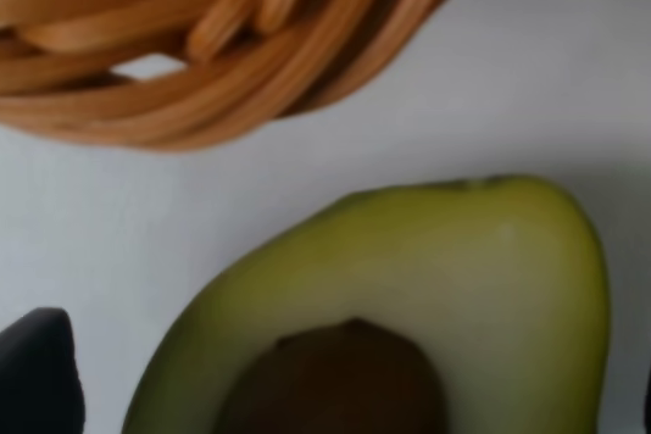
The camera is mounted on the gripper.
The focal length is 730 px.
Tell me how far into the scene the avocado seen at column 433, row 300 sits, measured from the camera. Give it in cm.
11.6
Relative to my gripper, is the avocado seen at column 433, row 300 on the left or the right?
right
